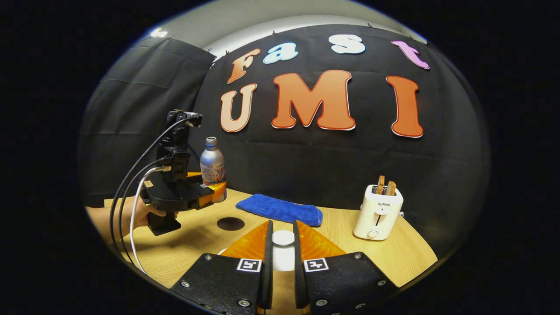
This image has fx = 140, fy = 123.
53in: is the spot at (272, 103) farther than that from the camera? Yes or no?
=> no
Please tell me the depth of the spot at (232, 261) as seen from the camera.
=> 0.064m
